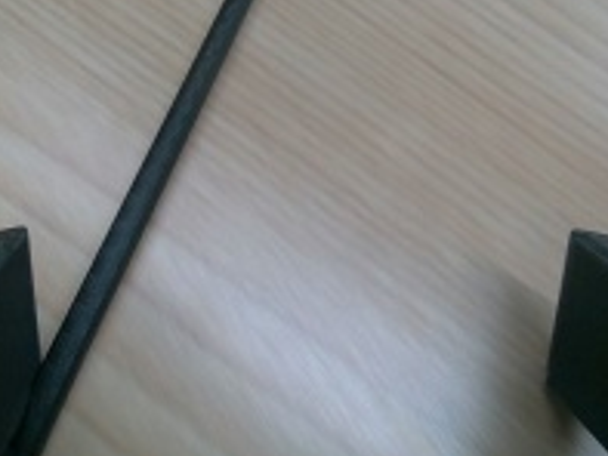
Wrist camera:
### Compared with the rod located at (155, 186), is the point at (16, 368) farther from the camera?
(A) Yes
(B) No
B

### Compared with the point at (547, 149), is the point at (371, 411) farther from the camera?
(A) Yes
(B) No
B

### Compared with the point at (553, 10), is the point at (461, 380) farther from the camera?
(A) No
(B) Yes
A

